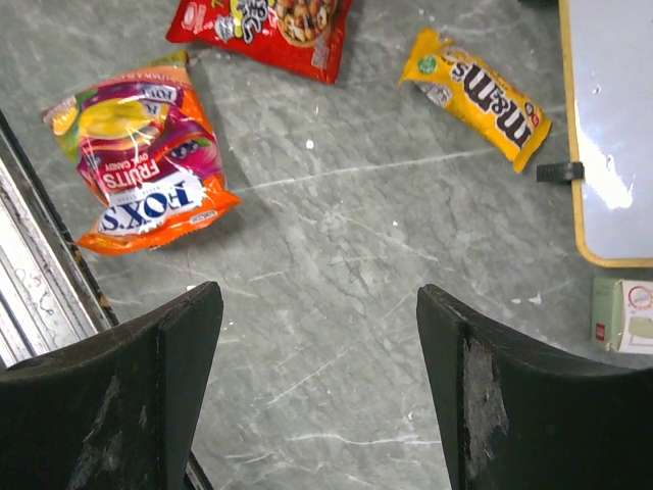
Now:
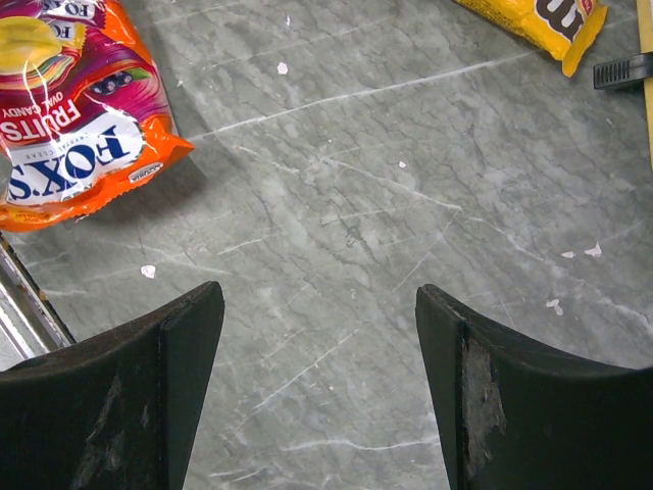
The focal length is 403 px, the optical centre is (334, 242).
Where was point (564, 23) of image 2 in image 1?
[516, 135]
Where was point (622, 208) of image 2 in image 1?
[558, 269]
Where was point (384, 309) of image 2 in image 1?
[373, 333]
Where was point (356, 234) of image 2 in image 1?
[356, 273]
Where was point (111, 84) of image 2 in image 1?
[184, 150]
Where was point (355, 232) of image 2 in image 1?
[356, 272]
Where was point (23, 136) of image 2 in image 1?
[117, 184]
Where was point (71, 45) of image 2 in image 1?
[157, 119]
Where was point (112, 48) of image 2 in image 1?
[186, 123]
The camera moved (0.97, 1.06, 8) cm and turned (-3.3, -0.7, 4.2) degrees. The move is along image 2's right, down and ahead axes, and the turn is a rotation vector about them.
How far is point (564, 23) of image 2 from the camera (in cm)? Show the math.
Same point in image 1: (516, 135)
Lens distortion: small
Without the rotation = (516, 135) rotated by (3.3, 0.7, -4.2) degrees = (516, 95)
Parallax in y = 95 - 23 = 72 px
Pixels from centre = 95 - 242 = -147 px
Depth = (focal length · move down - pixels from centre · move ahead) / parallax = (403 · 1.06 - (-147) · 8) / 72 = (427.18 - (-1176)) / 72 = 1603.18 / 72 = 22.3 cm
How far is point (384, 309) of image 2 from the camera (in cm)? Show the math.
Same point in image 1: (373, 333)
Lens distortion: small
Without the rotation = (373, 333) rotated by (3.3, 0.7, -4.2) degrees = (383, 306)
Parallax in y = 306 - 309 = -3 px, too small to triangulate
Depth by eye ≈ 26.0 cm
